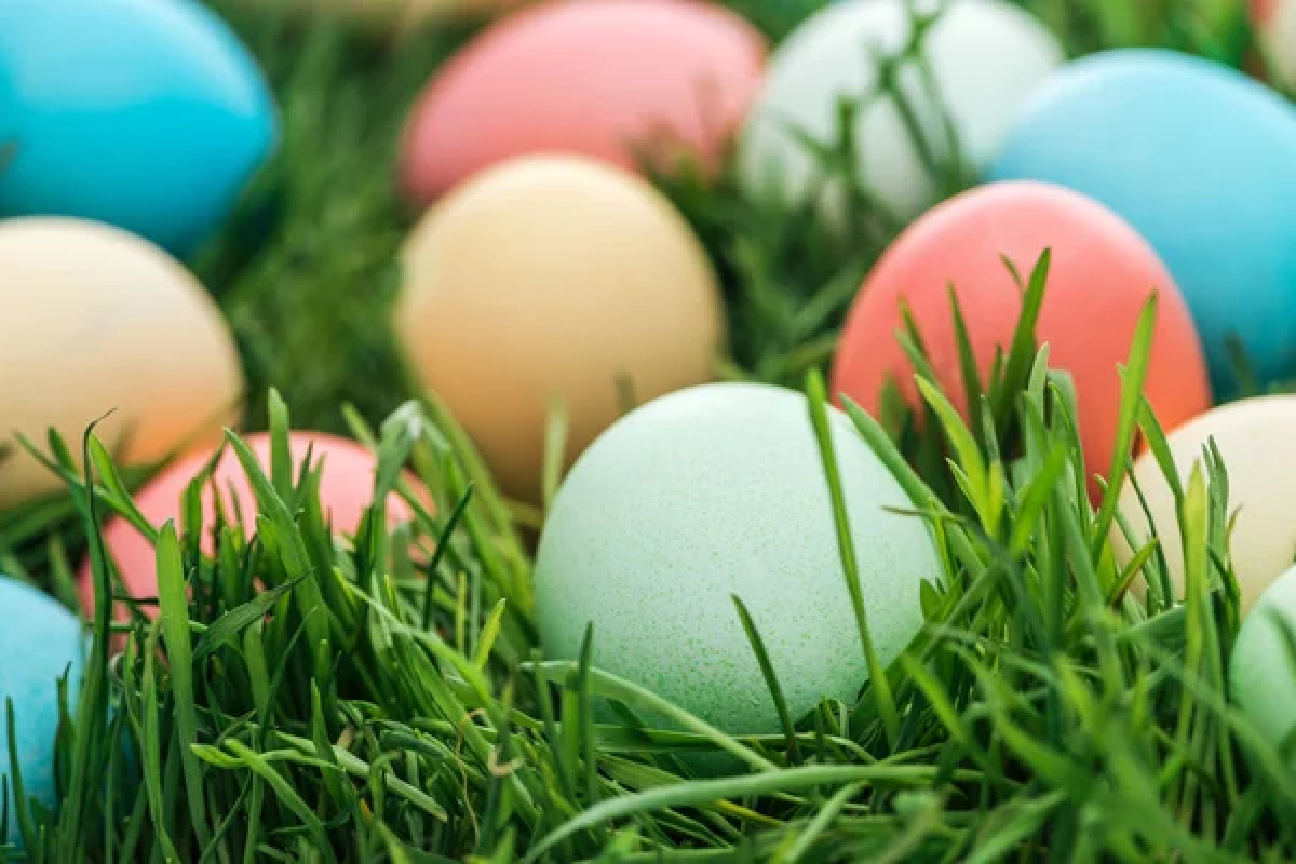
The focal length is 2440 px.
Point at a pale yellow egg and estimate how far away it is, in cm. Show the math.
Location: (556, 303)
Edge pixels: (413, 363), (698, 243)
Size in pixels = √((698 - 413)² + (363 - 243)²) = 309 px
Actual size ≈ 4.7 cm
Depth = focal length × actual size / size in pixels = 2440 × 4.7 / 309 = 37.1 cm
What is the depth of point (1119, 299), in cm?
31.3
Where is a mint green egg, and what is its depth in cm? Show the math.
Location: (718, 545)
Edge pixels: (541, 536), (938, 575)
Size in pixels = √((938 - 541)² + (575 - 536)²) = 399 px
Actual size ≈ 4.7 cm
Depth = focal length × actual size / size in pixels = 2440 × 4.7 / 399 = 28.7 cm
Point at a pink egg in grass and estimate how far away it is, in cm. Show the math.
Location: (230, 476)
Edge pixels: (87, 558), (372, 459)
Size in pixels = √((372 - 87)² + (558 - 459)²) = 302 px
Actual size ≈ 4.0 cm
Depth = focal length × actual size / size in pixels = 2440 × 4.0 / 302 = 32.3 cm
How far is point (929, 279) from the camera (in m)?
0.319
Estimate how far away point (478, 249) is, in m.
0.372
